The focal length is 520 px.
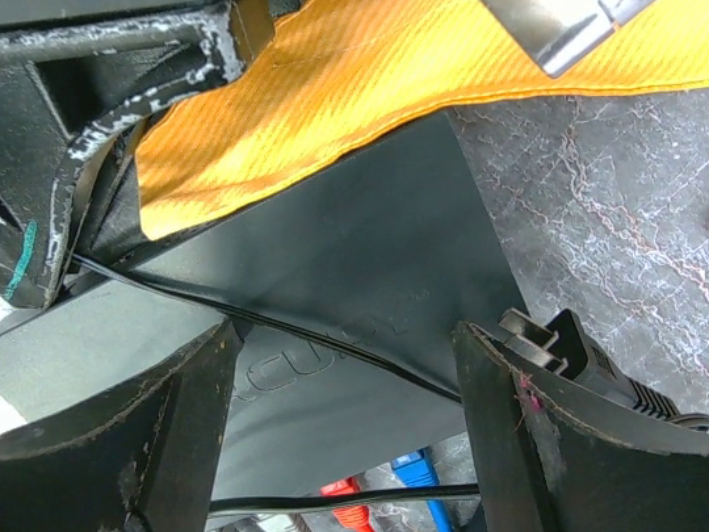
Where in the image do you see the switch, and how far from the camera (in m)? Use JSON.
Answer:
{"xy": [340, 277], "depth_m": 0.147}

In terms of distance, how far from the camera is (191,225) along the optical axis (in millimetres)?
137

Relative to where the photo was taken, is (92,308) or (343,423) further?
(343,423)

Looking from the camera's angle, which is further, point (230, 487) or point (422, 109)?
point (230, 487)

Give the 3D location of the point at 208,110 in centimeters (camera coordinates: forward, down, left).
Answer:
(14.2, -4.3, 4.1)

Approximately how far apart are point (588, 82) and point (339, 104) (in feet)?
0.220

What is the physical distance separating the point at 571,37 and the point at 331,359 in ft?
0.378

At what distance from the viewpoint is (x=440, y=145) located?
0.133 meters

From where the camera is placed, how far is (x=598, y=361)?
134mm

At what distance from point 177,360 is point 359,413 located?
72 millimetres

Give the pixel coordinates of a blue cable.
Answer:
[414, 469]

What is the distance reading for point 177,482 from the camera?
10.0 cm

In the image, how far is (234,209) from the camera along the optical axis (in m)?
0.137

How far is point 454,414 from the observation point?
0.168 m

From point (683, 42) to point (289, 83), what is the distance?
0.108 m

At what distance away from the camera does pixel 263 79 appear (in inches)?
5.52

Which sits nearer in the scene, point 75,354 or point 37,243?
point 37,243

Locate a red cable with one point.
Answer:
(353,523)

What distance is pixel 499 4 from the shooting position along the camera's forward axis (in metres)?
0.062

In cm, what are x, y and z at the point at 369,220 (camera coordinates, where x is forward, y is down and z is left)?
(14.0, -1.2, -0.4)
